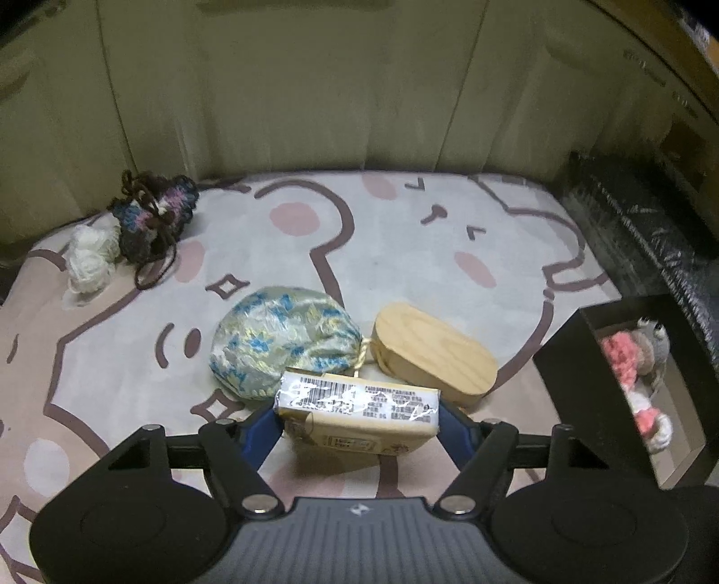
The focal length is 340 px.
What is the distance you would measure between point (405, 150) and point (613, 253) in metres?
0.287

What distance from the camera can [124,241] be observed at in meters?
0.235

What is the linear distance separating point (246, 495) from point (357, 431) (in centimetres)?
7.5

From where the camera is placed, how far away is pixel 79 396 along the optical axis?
7.46 inches

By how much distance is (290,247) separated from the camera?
282mm

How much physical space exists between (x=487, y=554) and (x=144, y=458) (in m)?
0.093

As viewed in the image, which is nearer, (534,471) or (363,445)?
(363,445)

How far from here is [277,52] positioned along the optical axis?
0.214 m

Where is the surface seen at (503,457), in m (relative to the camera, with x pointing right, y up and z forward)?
(0.039, -0.035, 0.081)

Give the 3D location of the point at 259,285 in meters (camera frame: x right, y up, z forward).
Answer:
(-0.081, 0.035, 0.258)

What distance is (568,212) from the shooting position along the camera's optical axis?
391 millimetres

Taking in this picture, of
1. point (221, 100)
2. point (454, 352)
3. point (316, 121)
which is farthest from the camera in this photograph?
point (316, 121)

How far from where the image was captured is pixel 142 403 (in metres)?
0.197

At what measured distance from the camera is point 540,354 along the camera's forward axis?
245 millimetres

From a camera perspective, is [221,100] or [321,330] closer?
[321,330]

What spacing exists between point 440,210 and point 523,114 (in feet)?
0.585

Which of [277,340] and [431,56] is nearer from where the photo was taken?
[277,340]

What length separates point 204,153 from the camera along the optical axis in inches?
11.26

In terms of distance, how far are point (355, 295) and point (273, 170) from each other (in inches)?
7.24

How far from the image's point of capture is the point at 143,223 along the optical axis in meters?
0.232

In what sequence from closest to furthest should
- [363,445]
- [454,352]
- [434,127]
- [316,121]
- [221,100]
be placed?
1. [363,445]
2. [454,352]
3. [221,100]
4. [316,121]
5. [434,127]

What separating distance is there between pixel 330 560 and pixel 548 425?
23.5cm

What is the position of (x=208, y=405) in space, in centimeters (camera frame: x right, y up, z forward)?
(-10.1, -5.1, 20.4)
